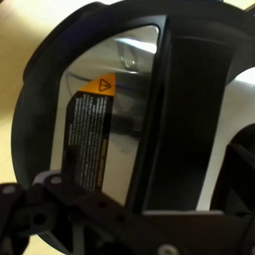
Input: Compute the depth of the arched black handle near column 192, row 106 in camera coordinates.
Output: 7.1 inches.
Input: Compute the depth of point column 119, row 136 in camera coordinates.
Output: 7.7 inches.
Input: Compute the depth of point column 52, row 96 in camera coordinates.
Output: 7.8 inches.
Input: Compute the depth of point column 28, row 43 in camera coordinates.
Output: 17.3 inches.
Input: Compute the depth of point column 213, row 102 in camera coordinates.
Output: 7.2 inches.
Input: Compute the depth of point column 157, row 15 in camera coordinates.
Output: 7.3 inches.
